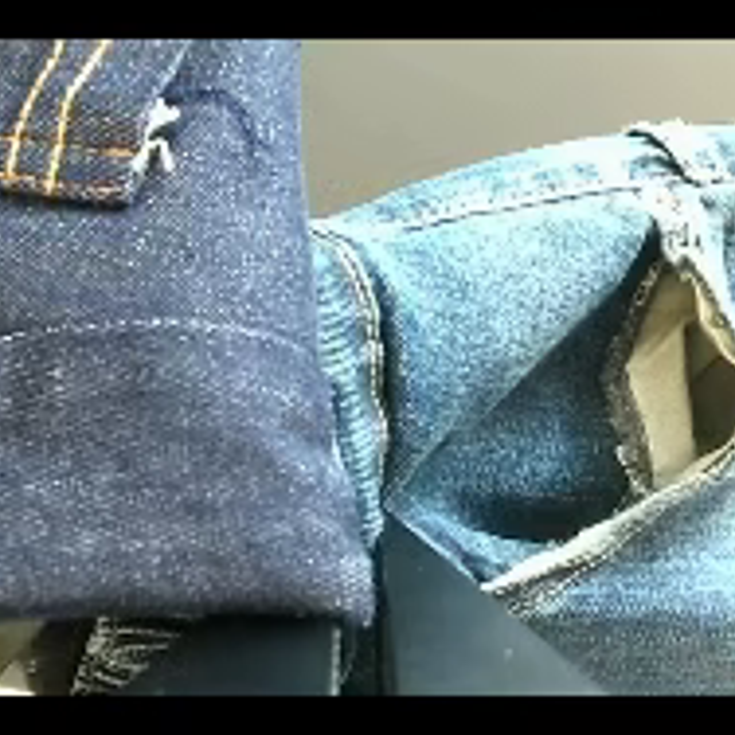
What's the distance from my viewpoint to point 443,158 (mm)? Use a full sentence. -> From the look of it, point 443,158 is 244 mm from the camera.
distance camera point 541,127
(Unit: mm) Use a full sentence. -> Point 541,127 appears at a camera distance of 251 mm.
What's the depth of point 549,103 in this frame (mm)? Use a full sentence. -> From where the picture was taken, point 549,103 is about 252 mm away.
